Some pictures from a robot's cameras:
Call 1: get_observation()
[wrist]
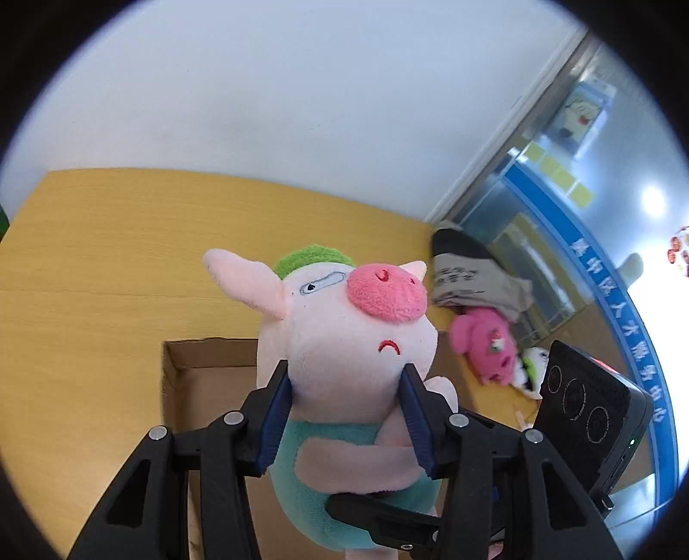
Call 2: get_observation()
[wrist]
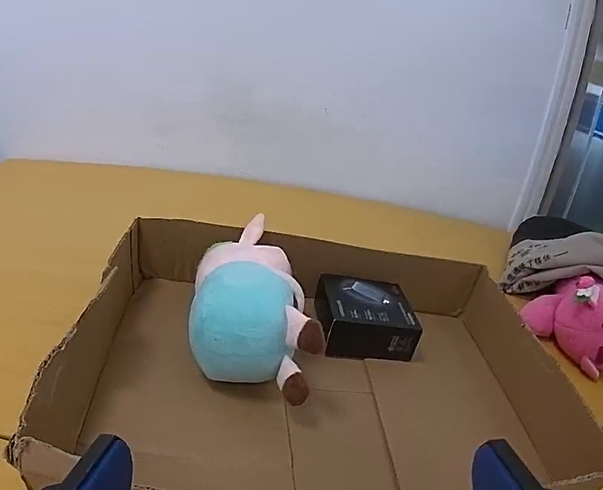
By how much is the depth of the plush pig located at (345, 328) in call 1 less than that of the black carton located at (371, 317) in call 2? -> 35.5 cm.
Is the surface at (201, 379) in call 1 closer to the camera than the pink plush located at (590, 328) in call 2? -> Yes.
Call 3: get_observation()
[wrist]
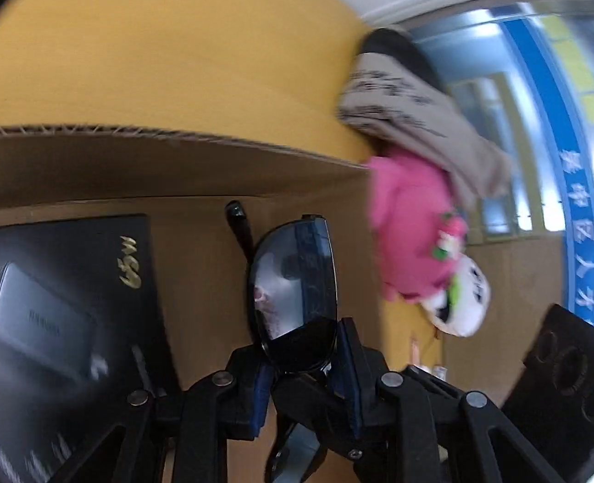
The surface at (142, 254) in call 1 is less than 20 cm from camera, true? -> No.
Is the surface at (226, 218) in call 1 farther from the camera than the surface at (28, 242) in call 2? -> No.
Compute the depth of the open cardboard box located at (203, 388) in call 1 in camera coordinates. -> 27.6 cm.
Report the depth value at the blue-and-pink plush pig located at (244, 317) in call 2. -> 35.1 cm.
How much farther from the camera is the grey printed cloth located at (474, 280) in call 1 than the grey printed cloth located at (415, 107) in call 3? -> 29.6 cm.
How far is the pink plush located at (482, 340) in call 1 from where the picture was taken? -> 53.2 cm.
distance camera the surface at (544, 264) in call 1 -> 70.1 cm.
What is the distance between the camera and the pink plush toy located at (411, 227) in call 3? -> 30.0 cm.
